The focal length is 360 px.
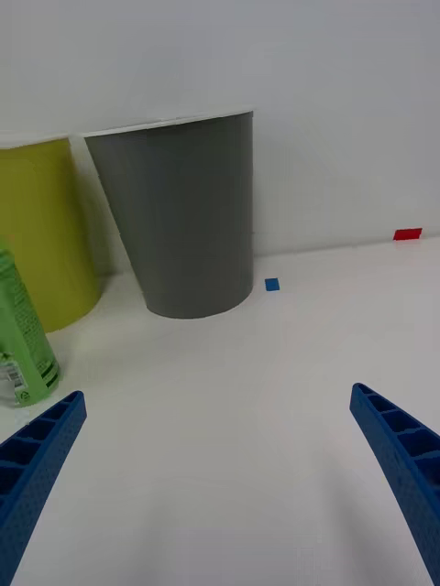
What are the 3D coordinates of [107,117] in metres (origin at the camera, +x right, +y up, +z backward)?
(-0.157, 0.249, -0.504)

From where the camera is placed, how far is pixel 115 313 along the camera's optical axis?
497mm

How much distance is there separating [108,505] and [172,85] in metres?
0.493

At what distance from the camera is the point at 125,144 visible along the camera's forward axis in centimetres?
34.5

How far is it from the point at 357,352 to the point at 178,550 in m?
0.238

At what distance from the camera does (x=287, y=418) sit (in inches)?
11.76

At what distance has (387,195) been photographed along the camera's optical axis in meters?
0.562

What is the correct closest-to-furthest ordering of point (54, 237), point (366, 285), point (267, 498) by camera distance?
point (267, 498) → point (54, 237) → point (366, 285)

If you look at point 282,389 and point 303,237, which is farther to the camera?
point 303,237

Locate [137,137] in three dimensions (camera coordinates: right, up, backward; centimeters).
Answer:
(-7.6, 14.8, -33.8)

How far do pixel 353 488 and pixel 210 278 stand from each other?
10.36 inches

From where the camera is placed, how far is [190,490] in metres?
0.253

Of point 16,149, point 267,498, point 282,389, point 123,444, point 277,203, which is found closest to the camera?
point 267,498

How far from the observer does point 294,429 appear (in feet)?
0.943

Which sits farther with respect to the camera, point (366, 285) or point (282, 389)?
point (366, 285)

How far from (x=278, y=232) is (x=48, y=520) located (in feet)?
1.583

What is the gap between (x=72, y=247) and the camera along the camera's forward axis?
0.466m

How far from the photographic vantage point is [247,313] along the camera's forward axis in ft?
1.489

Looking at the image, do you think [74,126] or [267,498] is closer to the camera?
[267,498]

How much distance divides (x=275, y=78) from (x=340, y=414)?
1.429 ft

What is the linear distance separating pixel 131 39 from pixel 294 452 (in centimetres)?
51.8

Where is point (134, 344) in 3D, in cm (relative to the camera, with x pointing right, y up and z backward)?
(-9.9, -6.0, -42.3)

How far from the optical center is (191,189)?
37.1 centimetres
